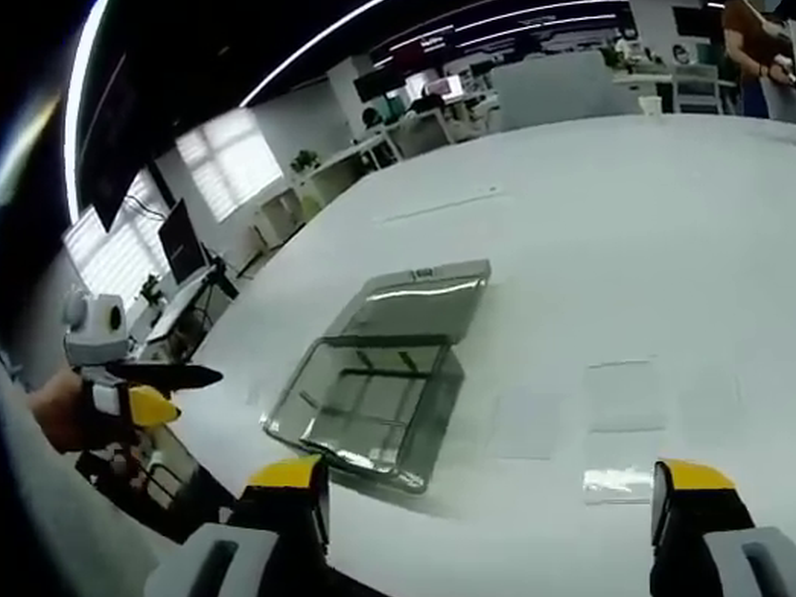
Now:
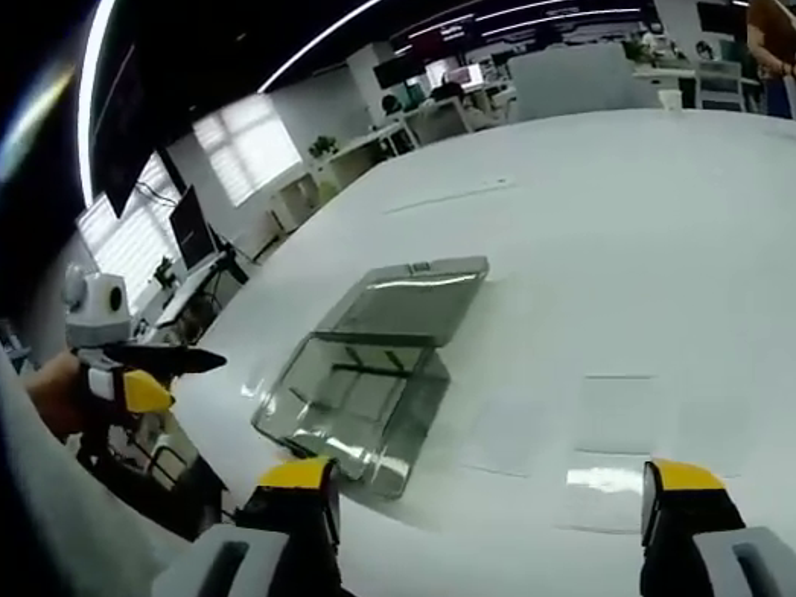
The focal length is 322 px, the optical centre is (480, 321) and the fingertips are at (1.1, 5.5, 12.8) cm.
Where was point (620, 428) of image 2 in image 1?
[629, 410]
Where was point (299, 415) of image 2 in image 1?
[310, 419]
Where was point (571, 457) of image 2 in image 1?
[587, 439]
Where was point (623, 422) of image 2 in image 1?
[631, 404]
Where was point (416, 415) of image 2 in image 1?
[436, 411]
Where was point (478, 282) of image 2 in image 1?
[481, 286]
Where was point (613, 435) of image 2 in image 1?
[623, 416]
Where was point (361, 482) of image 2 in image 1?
[383, 479]
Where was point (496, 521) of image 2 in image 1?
[521, 504]
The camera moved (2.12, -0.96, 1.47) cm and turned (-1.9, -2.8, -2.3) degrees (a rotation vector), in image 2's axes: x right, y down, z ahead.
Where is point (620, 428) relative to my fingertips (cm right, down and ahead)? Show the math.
Match in image 1: (629, 410)
Lens distortion: large, but it mostly cancels out here
Corrected for the turn = (629, 410) rotated by (1.9, 2.8, 2.3) degrees = (644, 407)
Disparity in x = 644 − 620 = 24 px
Pixels from centre = 644 − 480 = 164 px
Depth = (focal length × move right − pixels from centre × move ahead) / disparity = (322 × 2.12 − 164 × 1.47) / 24 = (682.64 − 241.08) / 24 = 441.56 / 24 = 18.4 cm
Right of the camera ≈ 8.9 cm
Down from the camera ≈ 6.9 cm
From the fingertips = (right, down, depth) − fingertips = (8.9, 6.9, 18.4) − (1.1, 5.5, 12.8) = (7.8, 1.4, 5.6) cm
Would the fingertips close on that exact spot? no
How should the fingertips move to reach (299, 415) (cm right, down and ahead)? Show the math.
Match in image 1: (310, 419)
Lens distortion: too large to triangulate
Depth by eye ≈ 28.1 cm
Right of the camera ≈ -18.6 cm
Down from the camera ≈ 9.6 cm
From the fingertips = (right, down, depth) − fingertips = (-18.6, 9.6, 28.1) − (1.1, 5.5, 12.8) = (-19.7, 4.1, 15.3) cm
Would the fingertips close on that exact spot? no
